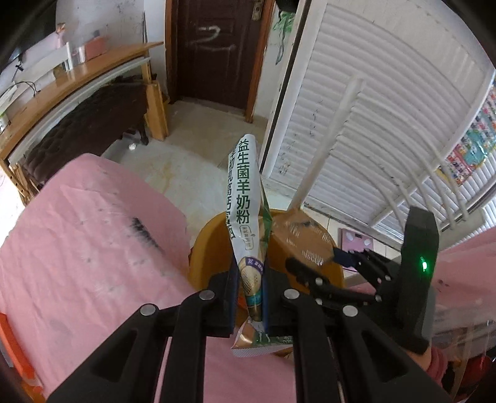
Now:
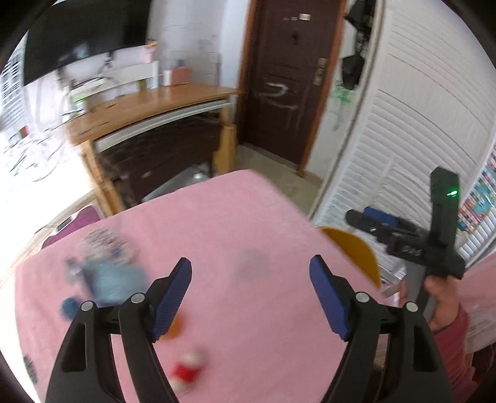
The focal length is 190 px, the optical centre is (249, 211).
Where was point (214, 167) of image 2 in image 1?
[148, 132]
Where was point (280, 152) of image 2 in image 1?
[223, 100]
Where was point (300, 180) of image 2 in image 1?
[248, 127]
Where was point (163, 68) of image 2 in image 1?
[76, 47]
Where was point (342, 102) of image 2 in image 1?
[284, 32]
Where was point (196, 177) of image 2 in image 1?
[131, 148]
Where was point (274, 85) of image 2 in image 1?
[206, 28]
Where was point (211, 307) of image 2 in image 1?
out of view
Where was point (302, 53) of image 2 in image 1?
out of view
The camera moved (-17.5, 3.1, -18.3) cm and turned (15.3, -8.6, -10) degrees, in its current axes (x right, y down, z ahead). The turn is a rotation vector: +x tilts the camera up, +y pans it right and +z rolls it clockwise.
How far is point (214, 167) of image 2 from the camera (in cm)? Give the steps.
In image 1: (148, 132)
Lens distortion: too large to triangulate
Depth by eye: about 162.5 cm
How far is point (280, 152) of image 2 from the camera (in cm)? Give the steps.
In image 1: (223, 100)
Lens distortion: too large to triangulate
Depth by eye: about 187.0 cm
